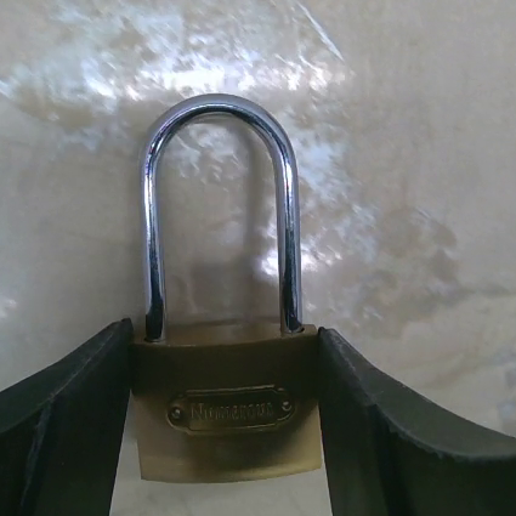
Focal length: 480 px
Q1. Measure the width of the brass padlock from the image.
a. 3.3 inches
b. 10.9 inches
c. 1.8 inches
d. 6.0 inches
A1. c

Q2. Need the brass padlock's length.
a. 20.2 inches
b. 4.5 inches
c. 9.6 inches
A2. b

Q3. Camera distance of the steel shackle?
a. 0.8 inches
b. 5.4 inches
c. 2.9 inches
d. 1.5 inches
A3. b

